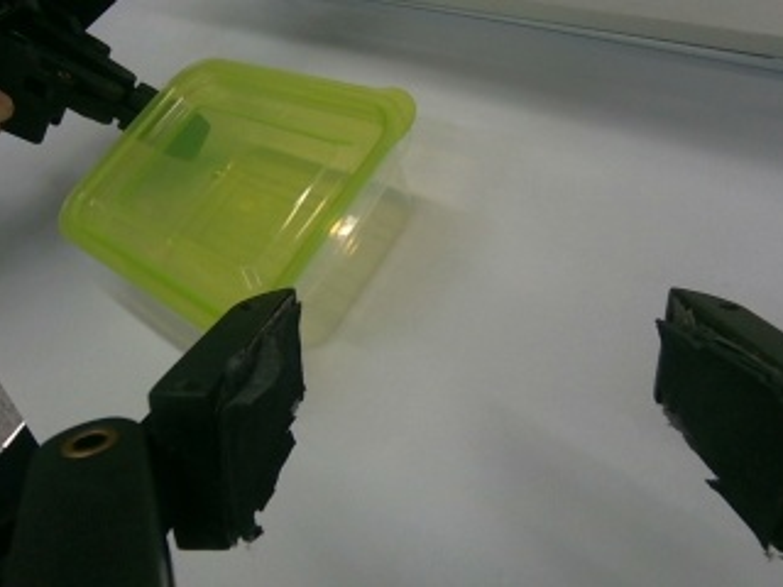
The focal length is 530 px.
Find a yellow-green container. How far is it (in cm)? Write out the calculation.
Pixel: (243, 201)
Edge pixels: (91, 173), (402, 225)
Size in the image = sqrt((402 - 91)^2 + (225 - 173)^2) = 315 px
Real size: about 14.3 cm
Distance from the camera = focal length * real size / size in the image = 530 * 14.3 / 315 = 24.1 cm
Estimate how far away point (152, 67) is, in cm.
38.4
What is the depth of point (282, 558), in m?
0.185
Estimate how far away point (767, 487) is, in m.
0.072
